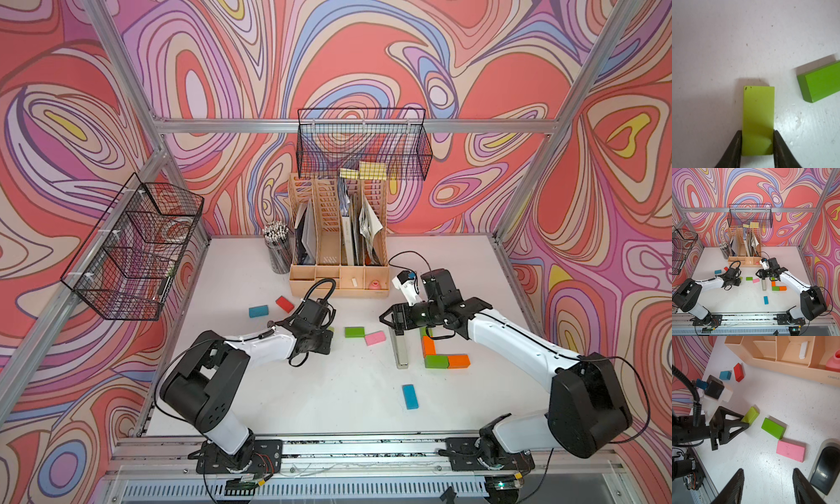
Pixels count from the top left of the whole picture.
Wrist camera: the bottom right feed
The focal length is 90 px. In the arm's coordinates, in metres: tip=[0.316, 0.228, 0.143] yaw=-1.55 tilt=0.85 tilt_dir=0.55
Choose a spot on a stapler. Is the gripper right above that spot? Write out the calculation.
Stapler: at (826, 466)
Spot straight below the gripper: (798, 459)
Error right in the image ≈ 0.050 m
Error up in the image ≈ -0.001 m
Image right, in the arm's axes = (cos(yaw), sin(yaw)) = (cos(-1.55), sin(-1.55)) = (0.021, -1.000)
Image up, in the arm's axes = (-sin(yaw), cos(yaw)) = (1.000, 0.021)
Move = error right × image right + error up × image up = 0.050 × (0.021, -1.000) + (-0.001) × (1.000, 0.021) = (0.000, -0.050) m
Target = tip + move = (0.316, 0.228) + (0.000, -0.050) = (0.316, 0.178) m
Length of the move = √(0.000² + (-0.050)²) = 0.050 m
Lined up (within 0.02 m)? 0.050 ≥ 0.02, so no
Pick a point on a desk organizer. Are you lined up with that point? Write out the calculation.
Desk organizer: at (814, 374)
Spot straight below the gripper: (798, 459)
Error right in the image ≈ 0.046 m
Error up in the image ≈ 0.152 m
Image right, in the arm's axes = (cos(yaw), sin(yaw)) = (cos(-1.55), sin(-1.55)) = (0.021, -1.000)
Image up, in the arm's axes = (-sin(yaw), cos(yaw)) = (1.000, 0.021)
Move = error right × image right + error up × image up = 0.046 × (0.021, -1.000) + 0.152 × (1.000, 0.021) = (0.153, -0.043) m
Target = tip + move = (0.316, 0.228) + (0.153, -0.043) = (0.469, 0.185) m
Length of the move = √(0.153² + (-0.043)²) = 0.159 m
Lined up (within 0.02 m)? 0.159 ≥ 0.02, so no
